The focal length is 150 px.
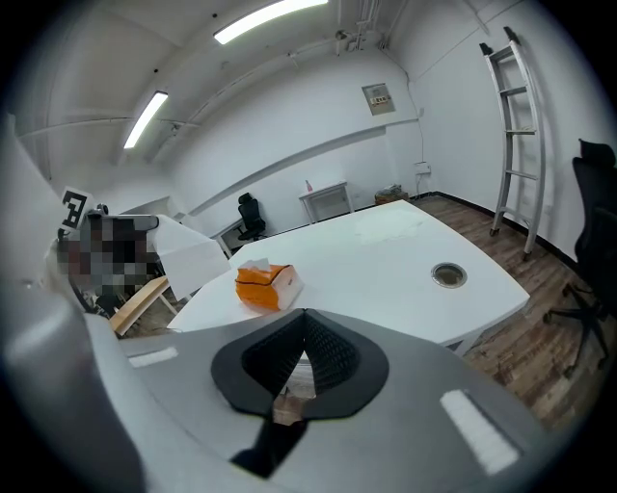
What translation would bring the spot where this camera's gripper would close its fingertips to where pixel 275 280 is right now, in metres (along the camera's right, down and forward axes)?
(-0.057, 0.020, 0.153)

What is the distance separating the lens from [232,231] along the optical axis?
10.106ft

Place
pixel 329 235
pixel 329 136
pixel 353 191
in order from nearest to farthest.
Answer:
1. pixel 329 235
2. pixel 329 136
3. pixel 353 191

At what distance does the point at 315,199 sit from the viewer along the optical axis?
101.10 inches

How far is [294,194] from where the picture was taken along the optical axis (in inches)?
100.78

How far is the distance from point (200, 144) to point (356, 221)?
3410 millimetres

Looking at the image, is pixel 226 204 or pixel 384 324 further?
pixel 226 204

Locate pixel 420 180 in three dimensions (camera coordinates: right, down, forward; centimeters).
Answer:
(191.9, -104.9, 203.2)

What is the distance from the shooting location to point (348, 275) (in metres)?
0.286

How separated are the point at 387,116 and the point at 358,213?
2357 millimetres

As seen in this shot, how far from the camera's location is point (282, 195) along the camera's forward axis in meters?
2.601

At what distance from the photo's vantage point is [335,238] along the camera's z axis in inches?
18.04

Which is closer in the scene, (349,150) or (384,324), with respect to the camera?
(384,324)

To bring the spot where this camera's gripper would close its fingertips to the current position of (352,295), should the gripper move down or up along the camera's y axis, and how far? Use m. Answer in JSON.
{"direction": "down", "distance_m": 0.042}

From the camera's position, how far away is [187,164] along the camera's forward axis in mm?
2352

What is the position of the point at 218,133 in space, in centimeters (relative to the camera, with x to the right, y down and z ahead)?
(-168.5, -199.9, 204.8)

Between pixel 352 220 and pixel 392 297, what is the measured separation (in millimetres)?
385

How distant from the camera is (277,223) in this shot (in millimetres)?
2888

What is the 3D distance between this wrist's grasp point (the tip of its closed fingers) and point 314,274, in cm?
23.0

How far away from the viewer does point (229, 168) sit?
2365 mm

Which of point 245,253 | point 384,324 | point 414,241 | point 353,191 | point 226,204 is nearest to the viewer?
point 384,324

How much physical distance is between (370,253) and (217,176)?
10.445 ft

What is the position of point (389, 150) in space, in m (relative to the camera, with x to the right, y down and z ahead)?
(1.313, -1.481, 1.963)

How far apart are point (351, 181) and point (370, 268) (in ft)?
7.834

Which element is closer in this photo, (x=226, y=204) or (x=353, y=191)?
(x=353, y=191)

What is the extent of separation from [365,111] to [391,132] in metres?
0.529

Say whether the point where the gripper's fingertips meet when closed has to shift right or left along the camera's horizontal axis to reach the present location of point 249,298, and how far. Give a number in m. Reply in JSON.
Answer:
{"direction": "left", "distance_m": 0.126}
